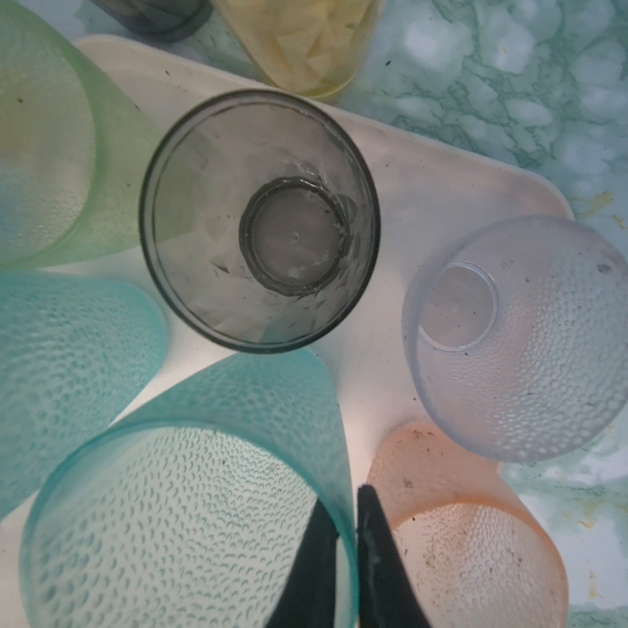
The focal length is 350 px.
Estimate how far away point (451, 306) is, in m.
0.18
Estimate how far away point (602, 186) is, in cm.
18.2
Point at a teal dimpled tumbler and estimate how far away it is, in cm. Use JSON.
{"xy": [167, 526], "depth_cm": 10.7}
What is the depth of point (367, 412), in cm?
19.4
